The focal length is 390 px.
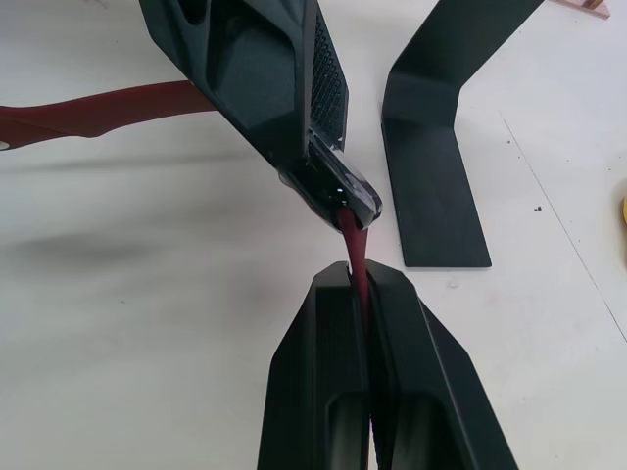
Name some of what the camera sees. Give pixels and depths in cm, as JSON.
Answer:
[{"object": "watch", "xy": [337, 191], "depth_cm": 7.8}]

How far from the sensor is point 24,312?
133mm

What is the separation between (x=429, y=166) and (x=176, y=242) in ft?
0.478

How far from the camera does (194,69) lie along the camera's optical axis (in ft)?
0.204

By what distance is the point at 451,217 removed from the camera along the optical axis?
21.7 cm

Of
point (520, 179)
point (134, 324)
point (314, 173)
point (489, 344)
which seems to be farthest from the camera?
point (520, 179)

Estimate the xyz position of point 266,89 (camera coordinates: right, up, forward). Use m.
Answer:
(-0.007, 0.023, 0.061)

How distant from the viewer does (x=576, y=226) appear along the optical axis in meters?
0.255

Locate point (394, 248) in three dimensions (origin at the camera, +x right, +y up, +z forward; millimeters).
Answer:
(42, -8, 200)

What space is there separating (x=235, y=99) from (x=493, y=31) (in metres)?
0.184

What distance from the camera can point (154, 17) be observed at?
0.061m

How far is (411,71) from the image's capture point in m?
0.221

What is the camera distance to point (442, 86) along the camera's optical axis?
230 mm

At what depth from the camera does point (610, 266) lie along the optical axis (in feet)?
0.820

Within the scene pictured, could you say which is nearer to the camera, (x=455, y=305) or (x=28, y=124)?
(x=28, y=124)

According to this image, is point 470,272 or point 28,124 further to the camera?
point 470,272

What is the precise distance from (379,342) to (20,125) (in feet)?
0.313

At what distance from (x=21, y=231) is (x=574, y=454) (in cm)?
26.0
